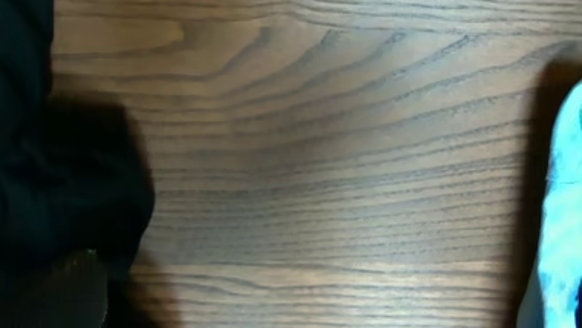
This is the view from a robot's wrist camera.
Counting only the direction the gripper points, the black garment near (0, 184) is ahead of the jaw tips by 3.8 in.
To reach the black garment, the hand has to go left.
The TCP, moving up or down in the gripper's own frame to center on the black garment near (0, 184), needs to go 1.9 in down.
